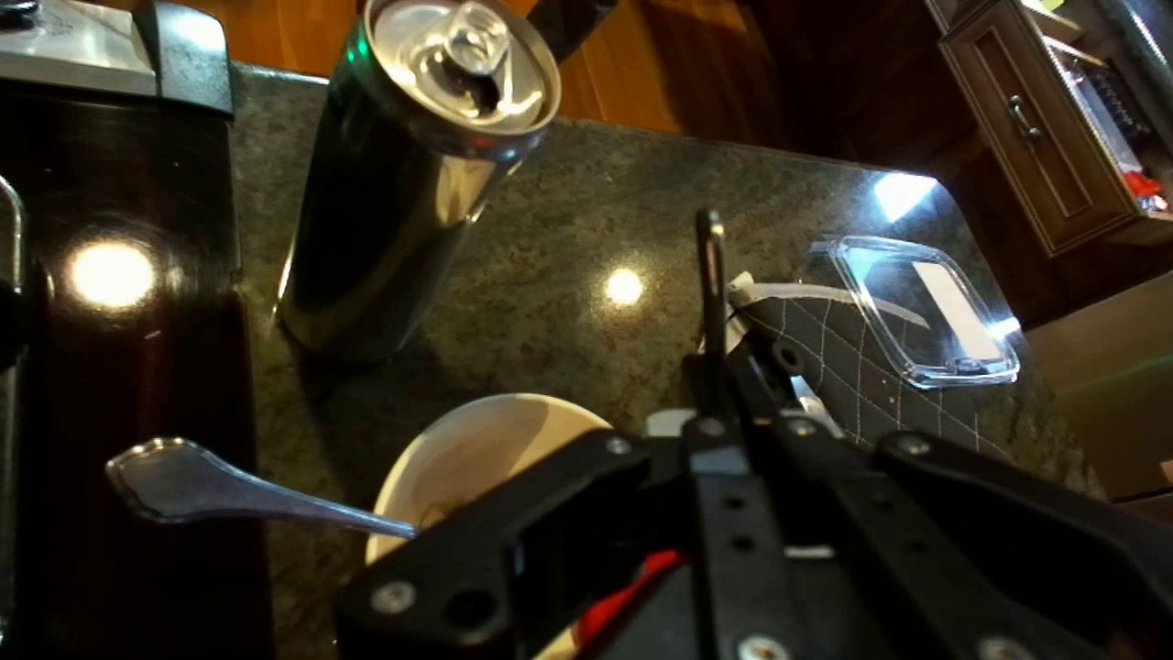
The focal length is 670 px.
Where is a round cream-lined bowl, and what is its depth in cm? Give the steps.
Pixel: (495, 440)
Edge pixels: (376, 502), (565, 400)
Size in the image = √((565 - 376)² + (502 - 400)²) = 215 px
Real size ≈ 7.8 cm
Depth = focal length × real size / size in the image = 670 × 7.8 / 215 = 24.3 cm
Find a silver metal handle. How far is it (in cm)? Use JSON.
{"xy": [207, 489], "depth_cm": 11.6}
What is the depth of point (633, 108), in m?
1.764
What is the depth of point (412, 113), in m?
0.167
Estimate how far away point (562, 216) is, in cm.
38.7
